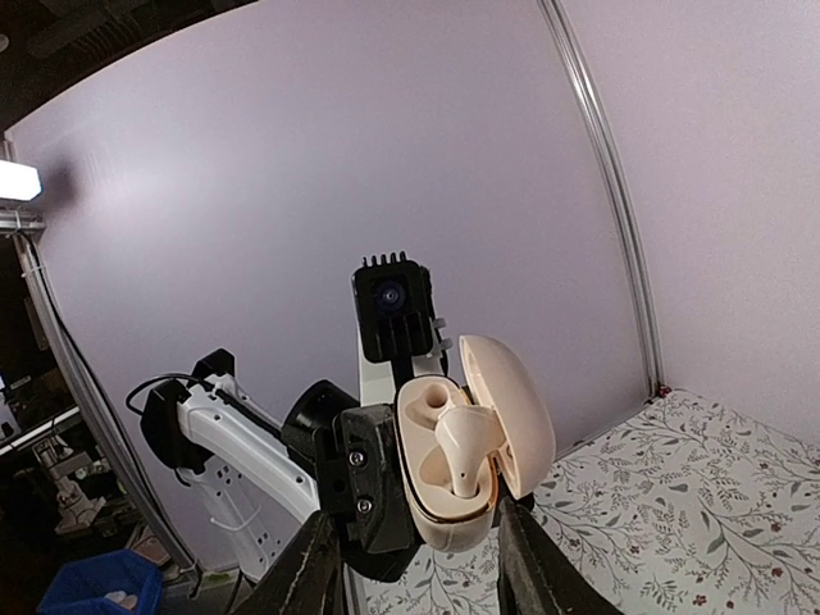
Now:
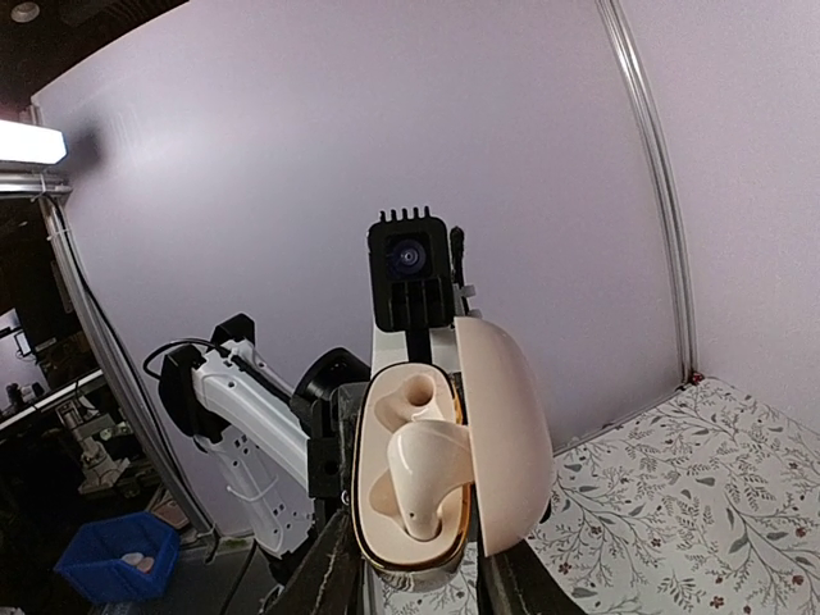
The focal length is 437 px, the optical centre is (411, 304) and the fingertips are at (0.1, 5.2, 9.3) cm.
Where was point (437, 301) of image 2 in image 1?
[418, 333]
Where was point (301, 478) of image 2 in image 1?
[292, 504]
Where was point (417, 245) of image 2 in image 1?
[396, 285]
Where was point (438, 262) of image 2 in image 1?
[416, 298]
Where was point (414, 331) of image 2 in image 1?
[400, 360]
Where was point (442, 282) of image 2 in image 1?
[421, 316]
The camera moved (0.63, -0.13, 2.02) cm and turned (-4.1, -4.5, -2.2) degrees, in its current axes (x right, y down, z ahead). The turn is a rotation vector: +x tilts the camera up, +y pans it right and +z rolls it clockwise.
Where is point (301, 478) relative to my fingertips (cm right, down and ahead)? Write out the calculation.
Same point in image 1: (292, 504)
Lens distortion: too large to triangulate
Estimated depth: about 30.5 cm
Right of the camera: about -8.3 cm
Down from the camera: about 13.1 cm
From the fingertips = (right, down, depth) - fingertips = (-8.3, 13.1, 30.5) - (0.1, 5.2, 9.3) = (-8.4, 7.9, 21.2) cm
Would the fingertips close on that exact spot? no
